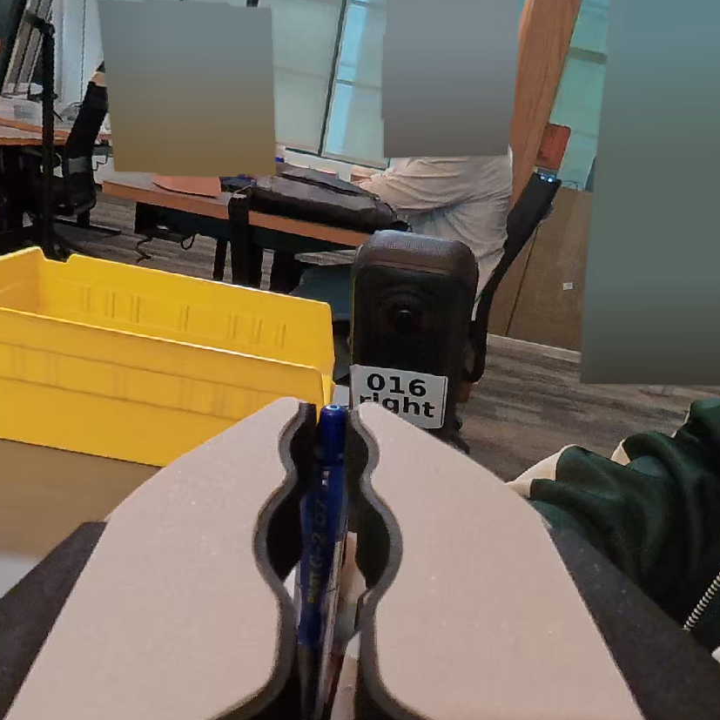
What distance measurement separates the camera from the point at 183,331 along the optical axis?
0.672 metres

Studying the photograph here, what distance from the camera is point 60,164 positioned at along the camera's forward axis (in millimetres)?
3873

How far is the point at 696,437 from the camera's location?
1.415 ft

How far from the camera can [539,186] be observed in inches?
88.26

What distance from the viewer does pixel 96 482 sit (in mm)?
473

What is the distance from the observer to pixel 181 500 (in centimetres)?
9.7

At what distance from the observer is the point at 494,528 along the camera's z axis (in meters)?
0.091
